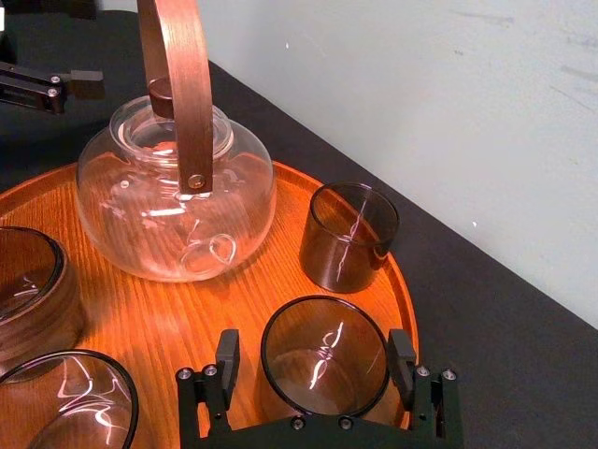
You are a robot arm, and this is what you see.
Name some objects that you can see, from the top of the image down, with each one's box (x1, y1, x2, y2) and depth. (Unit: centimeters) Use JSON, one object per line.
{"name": "glass teapot", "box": [77, 0, 276, 282], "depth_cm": 22.2}
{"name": "round wooden tray", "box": [0, 163, 419, 448], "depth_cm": 24.0}

